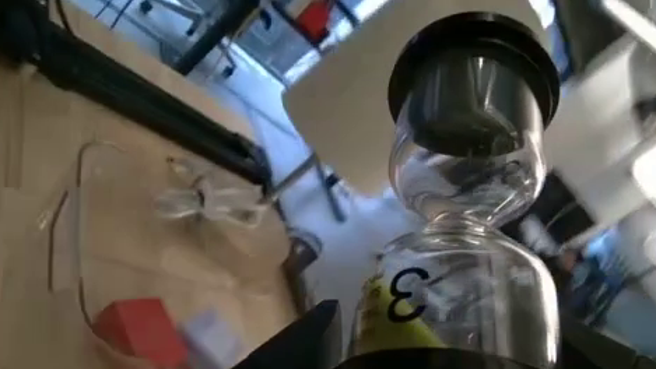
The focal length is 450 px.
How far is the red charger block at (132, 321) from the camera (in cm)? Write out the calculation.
Actual span ≈ 6.4 cm
Edge pixels: (104, 309), (184, 345)
Span in the image = √((184 - 104)² + (345 - 309)²) = 88 px
Distance from the camera = focal length · actual span / span in the image = 450 · 6.4 / 88 = 32.7 cm
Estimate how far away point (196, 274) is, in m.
0.469
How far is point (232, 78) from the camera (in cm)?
298.8
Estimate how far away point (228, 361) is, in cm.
38.9
